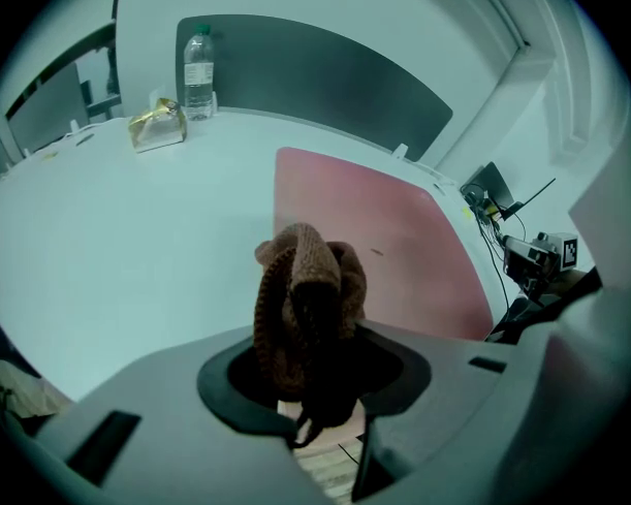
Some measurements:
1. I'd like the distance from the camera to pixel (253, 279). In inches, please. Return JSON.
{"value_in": 5.0}
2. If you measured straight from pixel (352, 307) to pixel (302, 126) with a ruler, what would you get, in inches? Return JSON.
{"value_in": 17.7}
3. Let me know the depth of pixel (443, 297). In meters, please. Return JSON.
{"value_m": 0.193}
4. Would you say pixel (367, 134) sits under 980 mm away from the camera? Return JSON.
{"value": true}
